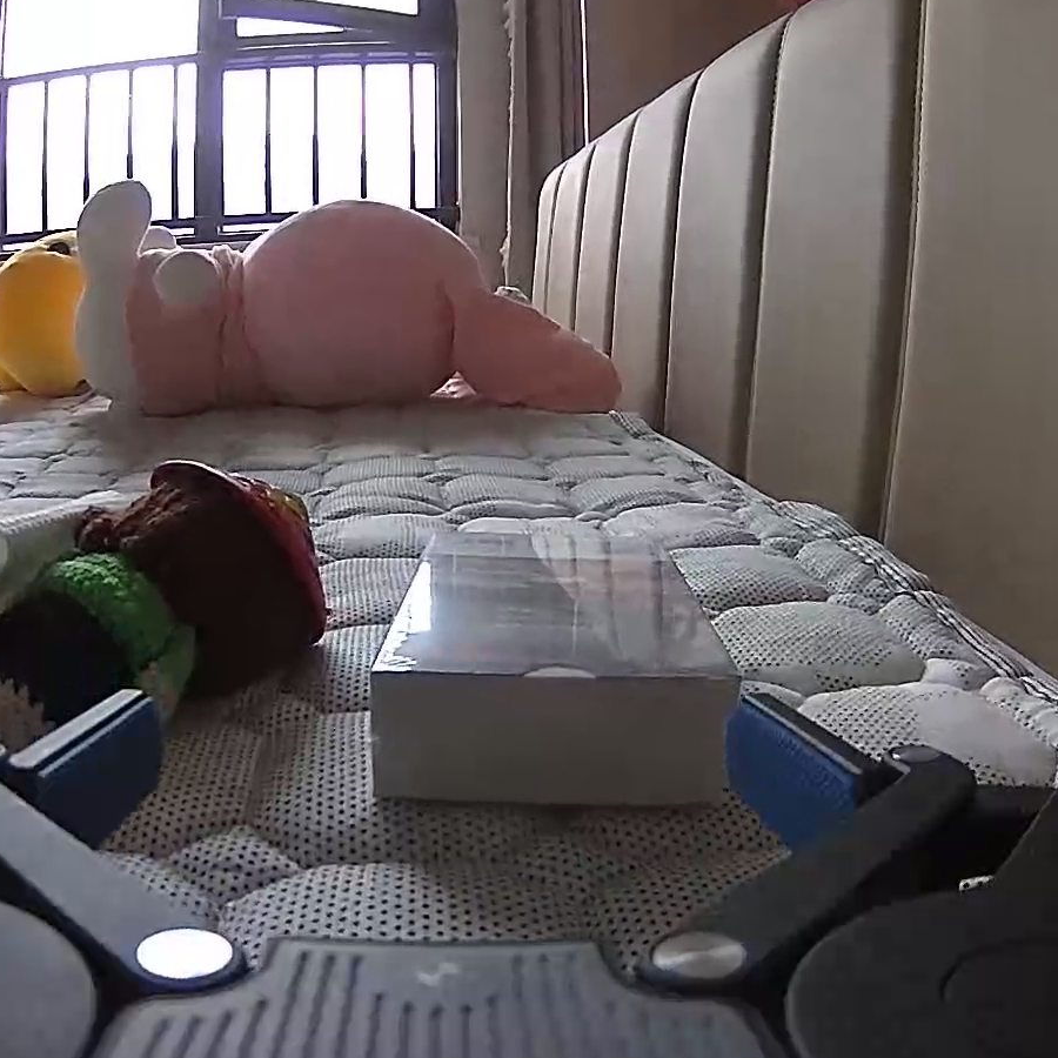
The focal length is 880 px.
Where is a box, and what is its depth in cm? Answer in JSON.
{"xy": [547, 665], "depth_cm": 18.8}
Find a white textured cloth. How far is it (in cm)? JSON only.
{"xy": [266, 830], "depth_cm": 18.6}
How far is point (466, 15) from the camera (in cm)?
206.5
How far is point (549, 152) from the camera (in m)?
2.008
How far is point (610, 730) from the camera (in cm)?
18.1
